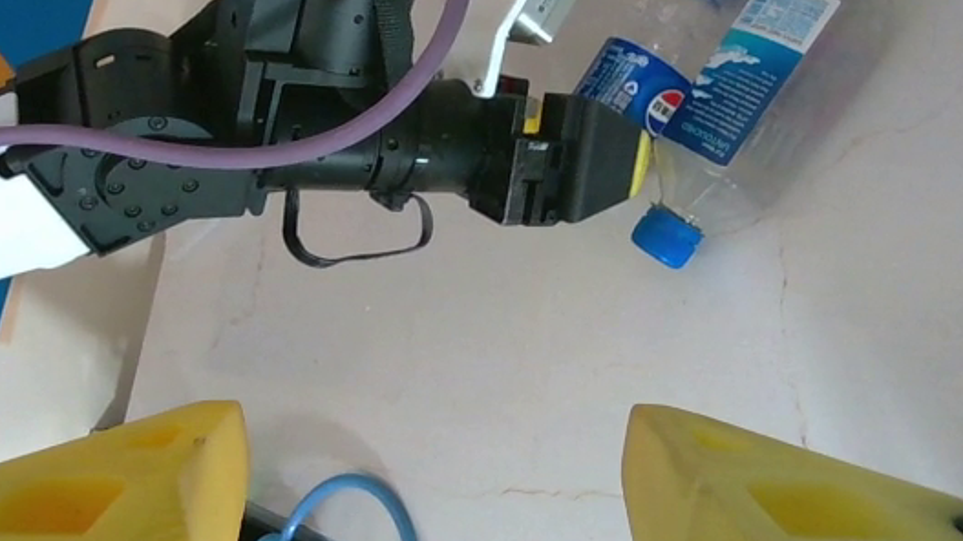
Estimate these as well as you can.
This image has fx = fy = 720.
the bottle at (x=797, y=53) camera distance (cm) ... 32.2
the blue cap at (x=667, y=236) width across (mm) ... 29
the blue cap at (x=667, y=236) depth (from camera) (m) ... 0.354
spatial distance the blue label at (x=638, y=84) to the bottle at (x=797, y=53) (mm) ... 77
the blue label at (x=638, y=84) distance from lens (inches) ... 14.7
